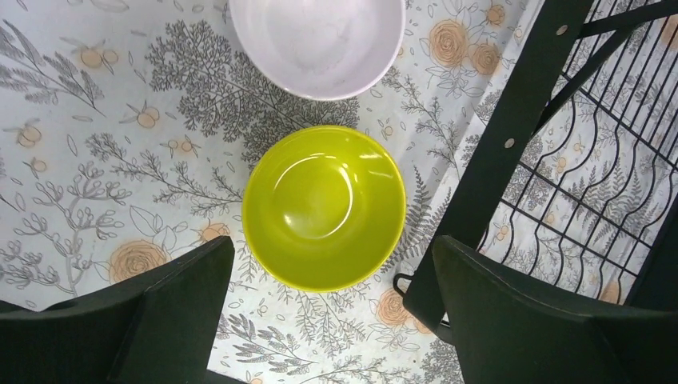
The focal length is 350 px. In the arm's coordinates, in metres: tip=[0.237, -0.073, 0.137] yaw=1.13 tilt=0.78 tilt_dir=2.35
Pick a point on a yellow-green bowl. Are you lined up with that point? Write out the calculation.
Yellow-green bowl: at (323, 203)
Where the gripper would land if it went straight down: (286, 196)
Gap right in the picture: about 0.029 m
Gap up in the picture: about -0.007 m
Picture right, in the arm's axes = (cos(yaw), sin(yaw)) = (cos(1.13), sin(1.13)) = (0.427, 0.904)
Picture up, in the arm's axes = (-sin(yaw), cos(yaw)) = (-0.904, 0.427)
Move = gap right * picture right + gap up * picture up = 0.029 * (0.427, 0.904) + (-0.007) * (-0.904, 0.427) = (0.019, 0.023) m
Goal = tip + move = (0.237, -0.073) + (0.019, 0.023) = (0.256, -0.050) m
Length of the move = sqrt(0.019^2 + 0.023^2) = 0.030 m
Lined up (within 0.02 m)? 0.030 >= 0.02, so no
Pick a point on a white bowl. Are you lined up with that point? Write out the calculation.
White bowl: at (321, 44)
Where the gripper would land if it went straight down: (286, 196)
Gap right in the picture: about 0.029 m
Gap up in the picture: about 0.114 m
Picture right, in the arm's axes = (cos(yaw), sin(yaw)) = (cos(1.13), sin(1.13)) = (0.427, 0.904)
Picture up, in the arm's axes = (-sin(yaw), cos(yaw)) = (-0.904, 0.427)
Move = gap right * picture right + gap up * picture up = 0.029 * (0.427, 0.904) + 0.114 * (-0.904, 0.427) = (-0.091, 0.075) m
Goal = tip + move = (0.237, -0.073) + (-0.091, 0.075) = (0.146, 0.002) m
Length of the move = sqrt((-0.091)^2 + 0.075^2) = 0.118 m
Lined up (within 0.02 m)? 0.118 >= 0.02, so no
